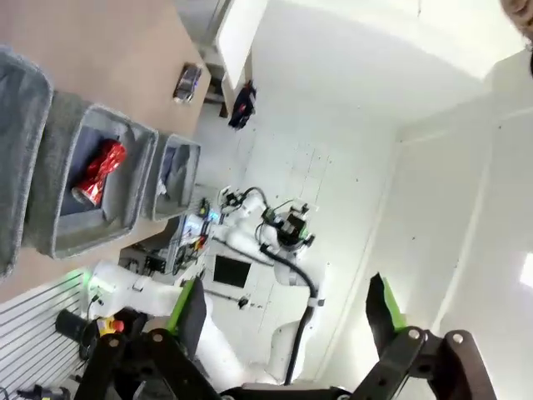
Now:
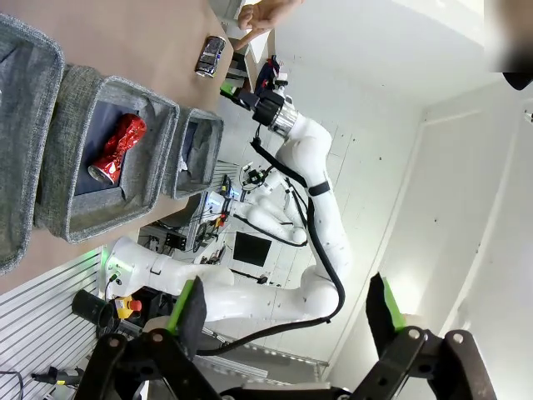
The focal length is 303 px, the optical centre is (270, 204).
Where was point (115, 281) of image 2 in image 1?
[97, 301]
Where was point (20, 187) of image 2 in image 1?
[10, 205]
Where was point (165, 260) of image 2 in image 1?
[146, 280]
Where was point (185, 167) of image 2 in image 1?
[163, 191]
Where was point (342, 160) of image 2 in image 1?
[320, 182]
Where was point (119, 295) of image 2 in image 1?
[101, 315]
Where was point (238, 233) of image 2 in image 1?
[217, 256]
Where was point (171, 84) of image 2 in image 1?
[150, 110]
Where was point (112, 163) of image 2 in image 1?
[95, 186]
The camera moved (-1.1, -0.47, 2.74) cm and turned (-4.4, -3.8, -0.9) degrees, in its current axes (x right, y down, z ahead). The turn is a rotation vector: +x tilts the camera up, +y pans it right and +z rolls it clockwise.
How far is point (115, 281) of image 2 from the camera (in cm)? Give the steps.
Same point in image 1: (97, 301)
Lens distortion: too large to triangulate
Depth ≈ 84.3 cm
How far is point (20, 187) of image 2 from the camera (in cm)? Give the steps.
Same point in image 1: (10, 205)
Lens distortion: too large to triangulate
Depth ≈ 22.7 cm
